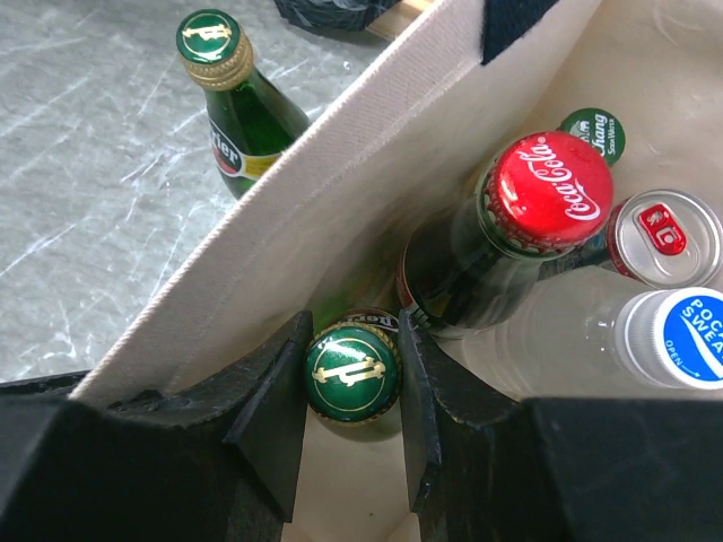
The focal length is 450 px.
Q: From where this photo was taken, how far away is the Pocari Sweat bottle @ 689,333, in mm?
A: 126 millimeters
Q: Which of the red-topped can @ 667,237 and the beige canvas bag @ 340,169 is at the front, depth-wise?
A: the beige canvas bag
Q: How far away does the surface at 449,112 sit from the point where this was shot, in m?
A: 0.128 meters
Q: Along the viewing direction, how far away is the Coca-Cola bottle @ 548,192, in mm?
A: 96 millimeters
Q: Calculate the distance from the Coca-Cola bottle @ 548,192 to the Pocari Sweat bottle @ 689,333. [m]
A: 0.071 meters
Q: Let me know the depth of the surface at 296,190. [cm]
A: 9.8 centimeters
